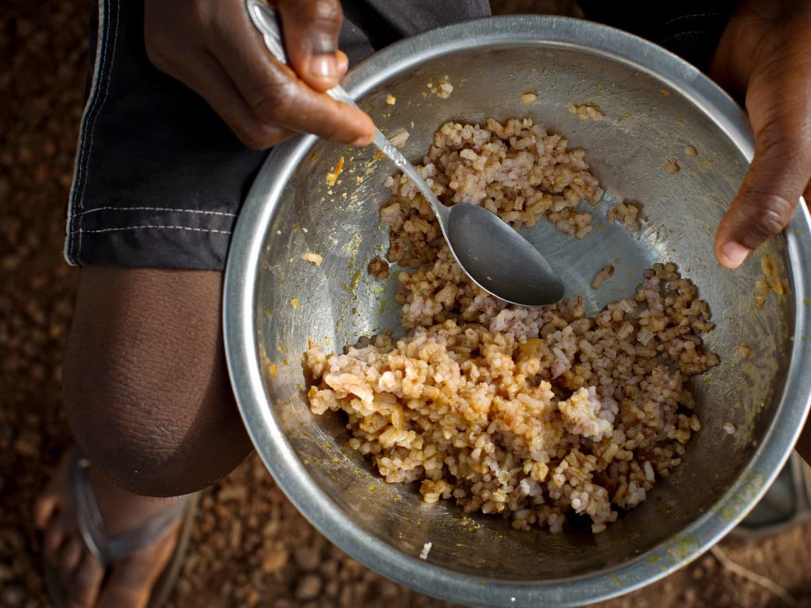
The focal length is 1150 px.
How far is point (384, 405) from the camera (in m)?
0.480
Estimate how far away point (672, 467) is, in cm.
50.2
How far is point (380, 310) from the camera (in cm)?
53.5
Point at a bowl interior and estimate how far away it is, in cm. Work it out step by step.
Pixel: (663, 235)
Edge pixels: (257, 341), (784, 251)
Apparent size = √((784 − 257)² + (341 − 251)²) = 535 px
Real size ≈ 23.0 cm
Distance from the camera = focal length × real size ÷ apparent size = 1150 × 23.0 ÷ 535 = 49.4 cm
